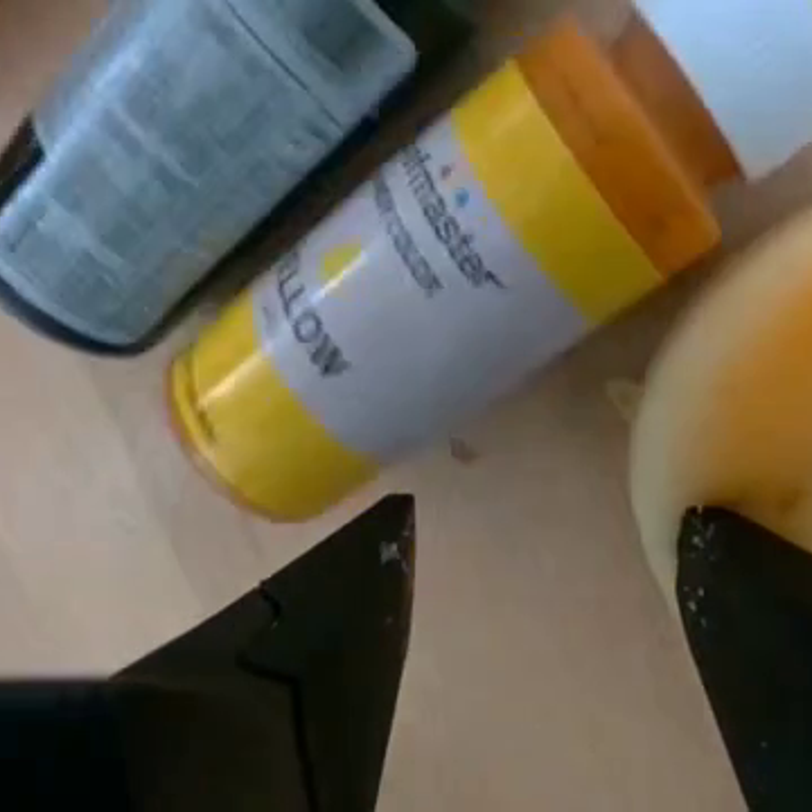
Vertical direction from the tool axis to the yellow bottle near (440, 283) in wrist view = up
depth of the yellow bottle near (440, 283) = 9.0 cm
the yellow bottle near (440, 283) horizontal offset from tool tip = left: 1.6 cm
